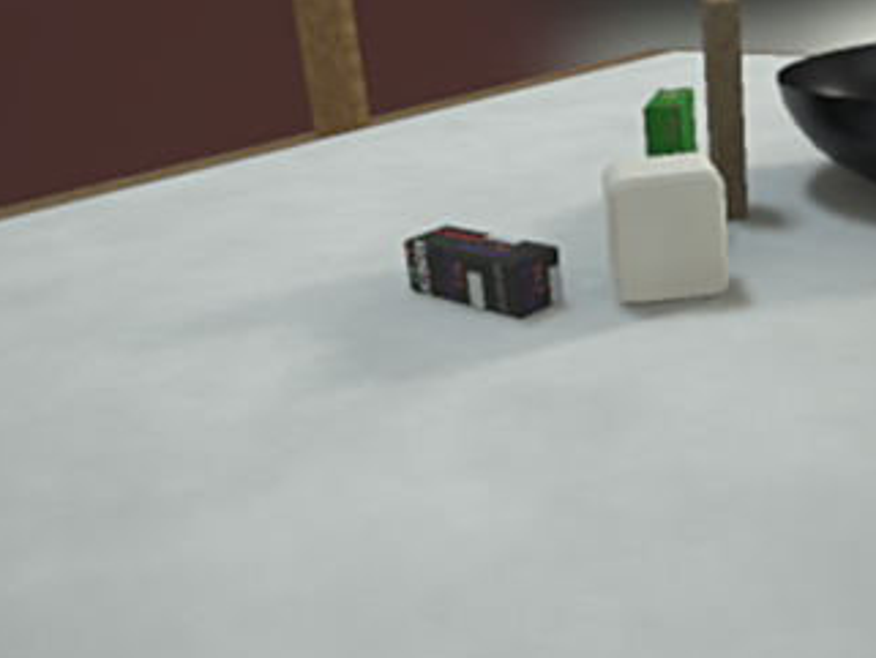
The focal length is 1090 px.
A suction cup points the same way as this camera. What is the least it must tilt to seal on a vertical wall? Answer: 21°
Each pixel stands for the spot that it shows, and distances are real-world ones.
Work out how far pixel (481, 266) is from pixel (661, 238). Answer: 6 centimeters
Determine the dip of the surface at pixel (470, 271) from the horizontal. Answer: 89°
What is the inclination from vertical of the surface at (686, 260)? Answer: 0°
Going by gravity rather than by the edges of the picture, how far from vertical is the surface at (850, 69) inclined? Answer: 19°
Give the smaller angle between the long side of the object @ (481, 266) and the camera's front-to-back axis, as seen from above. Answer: 38°
